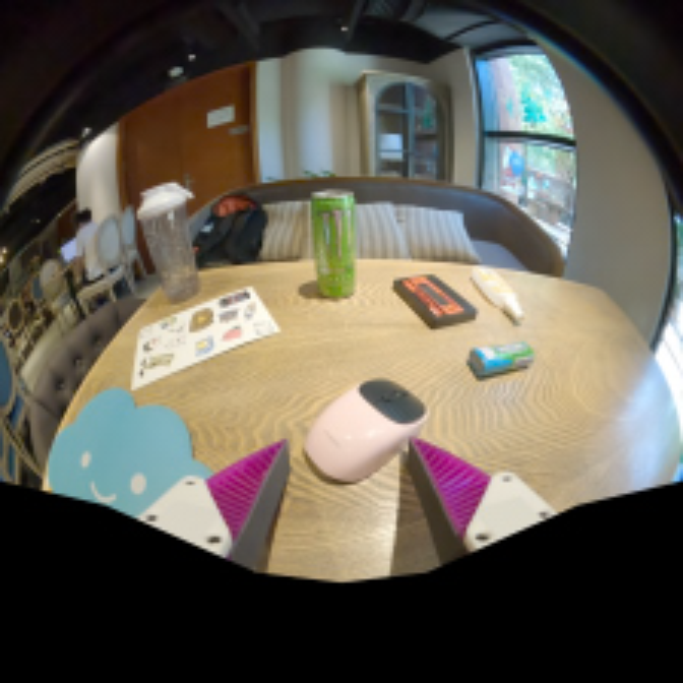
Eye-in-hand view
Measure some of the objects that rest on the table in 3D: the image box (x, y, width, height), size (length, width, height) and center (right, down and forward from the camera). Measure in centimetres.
- pink computer mouse: [305, 378, 122, 104]; [9.4, 5.7, 3.3]; [2.0, 6.9, 19.8] cm

